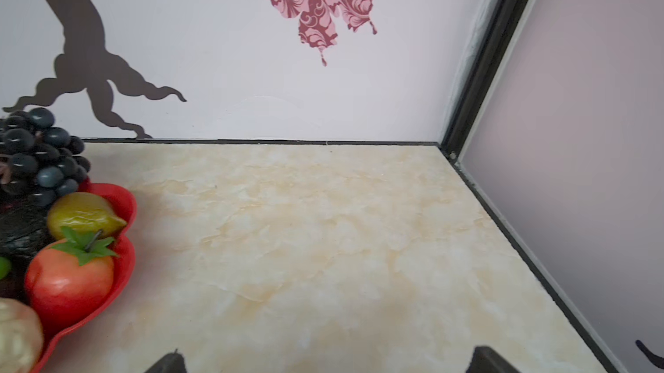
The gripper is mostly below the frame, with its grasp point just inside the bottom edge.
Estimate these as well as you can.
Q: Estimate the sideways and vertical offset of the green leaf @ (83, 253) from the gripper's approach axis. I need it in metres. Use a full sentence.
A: It's 0.197 m left and 0.054 m down in the gripper's frame.
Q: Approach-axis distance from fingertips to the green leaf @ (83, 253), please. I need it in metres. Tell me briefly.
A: Still 0.129 m.
